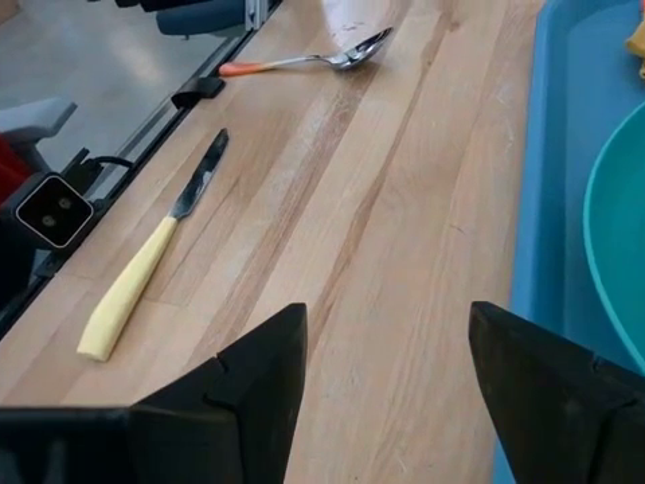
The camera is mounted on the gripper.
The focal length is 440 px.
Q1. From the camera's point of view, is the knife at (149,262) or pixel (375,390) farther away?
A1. the knife at (149,262)

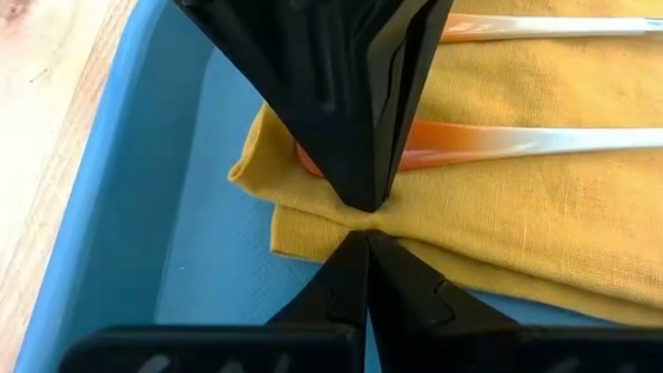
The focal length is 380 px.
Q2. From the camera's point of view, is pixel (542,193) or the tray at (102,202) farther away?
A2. pixel (542,193)

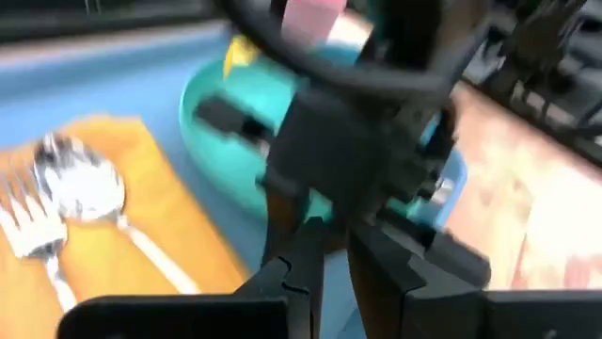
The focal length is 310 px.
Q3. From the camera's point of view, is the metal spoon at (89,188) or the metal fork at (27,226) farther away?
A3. the metal spoon

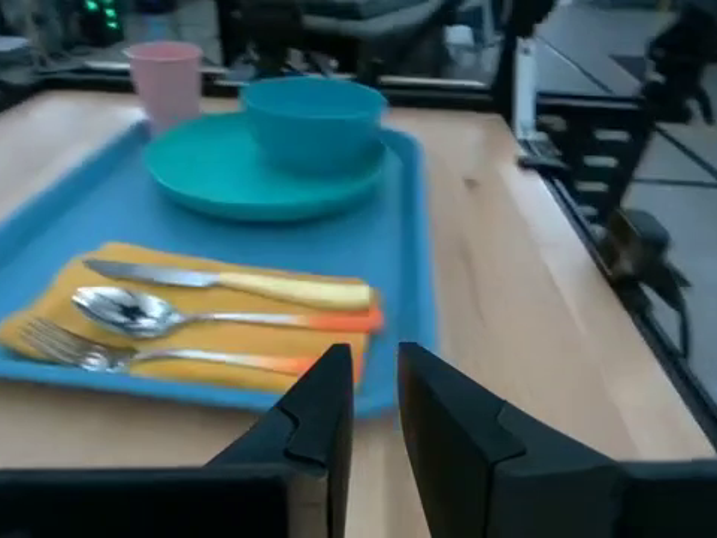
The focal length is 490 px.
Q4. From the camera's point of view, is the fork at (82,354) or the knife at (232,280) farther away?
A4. the knife

